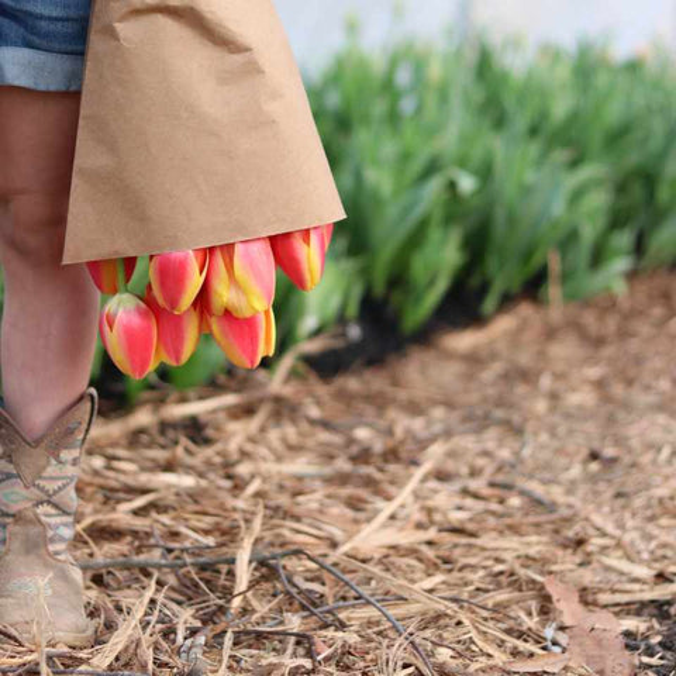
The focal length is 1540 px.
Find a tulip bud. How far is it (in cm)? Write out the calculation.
Location: (130, 334)
Edge pixels: (120, 293), (140, 378)
Size in pixels = √((140 - 120)² + (378 - 293)²) = 87 px
Real size ≈ 6.0 cm
Distance = focal length × real size / size in pixels = 1540 × 6.0 / 87 = 106.2 cm
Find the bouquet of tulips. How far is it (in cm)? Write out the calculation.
Location: (203, 300)
Edge pixels: (102, 334), (324, 258)
Size in pixels = √((324 - 102)² + (334 - 258)²) = 235 px
Real size ≈ 16.3 cm
Distance = focal length × real size / size in pixels = 1540 × 16.3 / 235 = 106.8 cm
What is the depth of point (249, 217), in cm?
104.5
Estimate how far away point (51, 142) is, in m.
1.095
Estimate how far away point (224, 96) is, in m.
1.048
